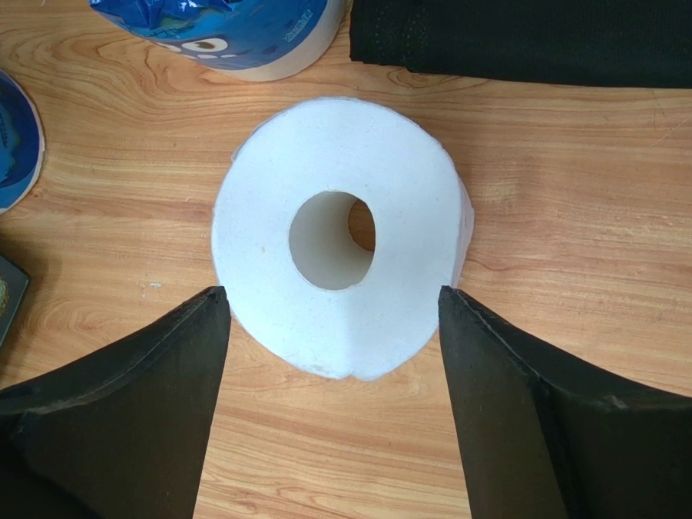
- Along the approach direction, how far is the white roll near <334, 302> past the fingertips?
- About 2.6 cm.
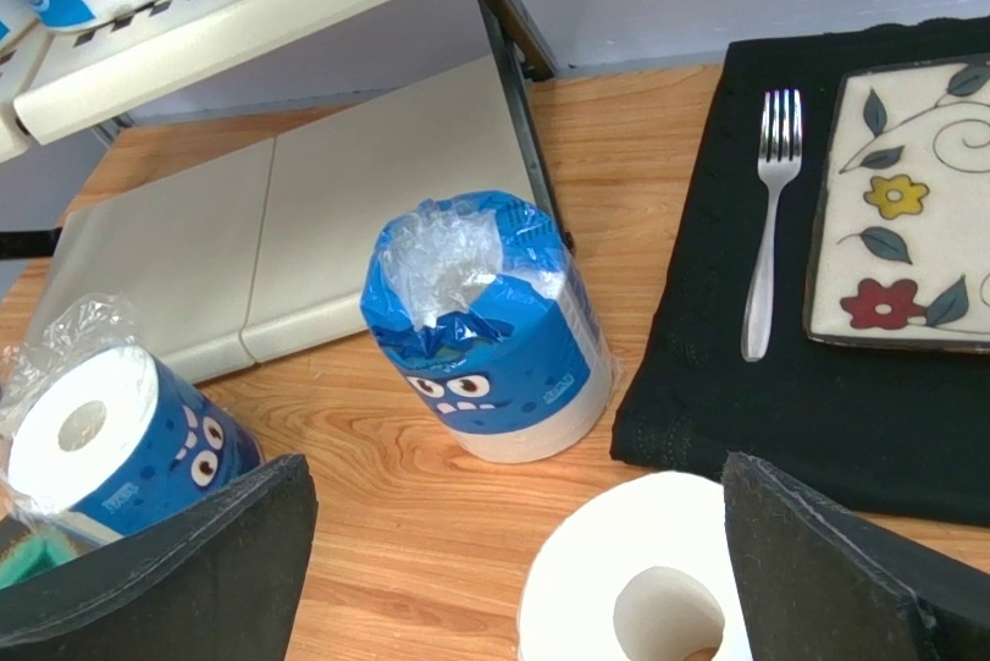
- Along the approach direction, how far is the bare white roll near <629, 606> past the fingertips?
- About 3.7 cm.
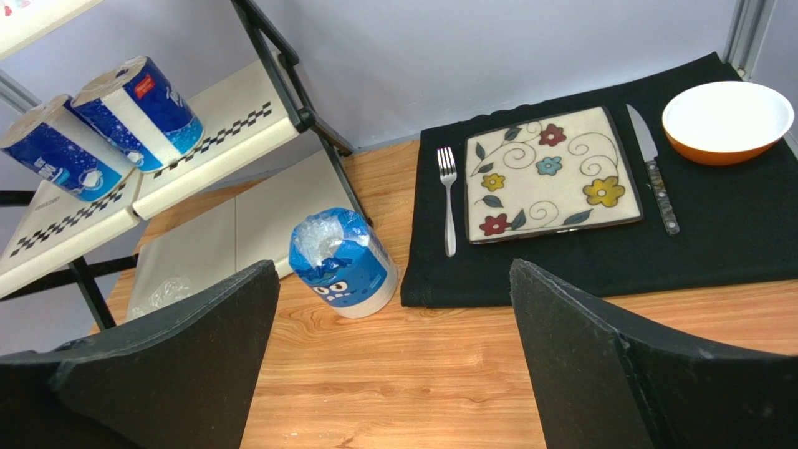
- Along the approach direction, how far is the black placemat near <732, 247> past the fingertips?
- About 16.4 cm.
